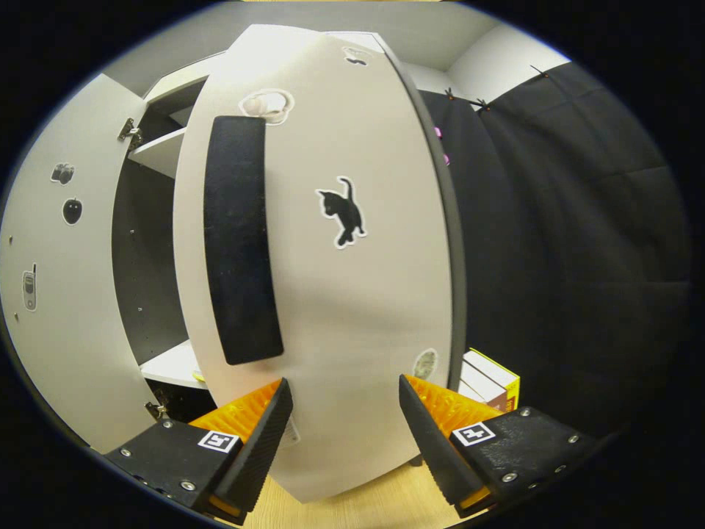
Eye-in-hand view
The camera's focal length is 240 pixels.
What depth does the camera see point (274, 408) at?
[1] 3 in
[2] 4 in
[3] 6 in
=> [2] 4 in
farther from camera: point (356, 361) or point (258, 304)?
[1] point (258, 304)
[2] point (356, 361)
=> [2] point (356, 361)
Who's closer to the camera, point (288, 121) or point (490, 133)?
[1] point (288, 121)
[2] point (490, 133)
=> [1] point (288, 121)
